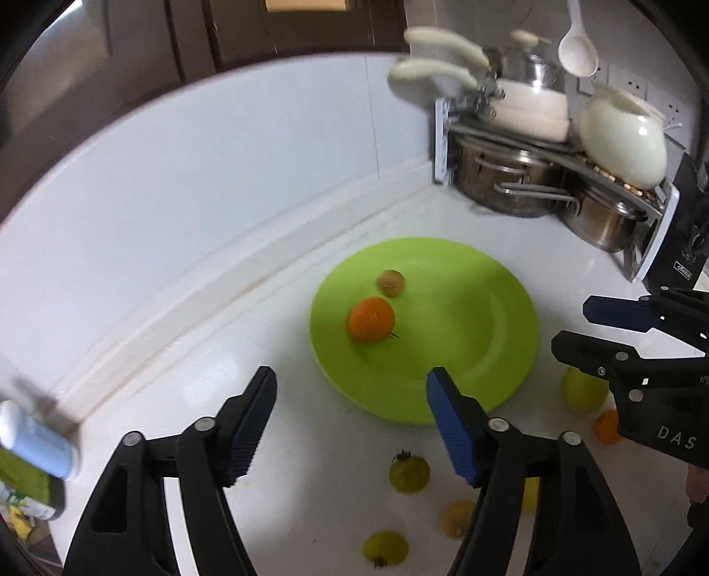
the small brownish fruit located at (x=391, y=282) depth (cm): 27.0
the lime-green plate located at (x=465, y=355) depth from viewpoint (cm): 22.0
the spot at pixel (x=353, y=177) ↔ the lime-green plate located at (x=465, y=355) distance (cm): 27.6
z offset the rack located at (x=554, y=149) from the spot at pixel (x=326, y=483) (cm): 8.8
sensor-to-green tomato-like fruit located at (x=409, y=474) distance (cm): 14.6
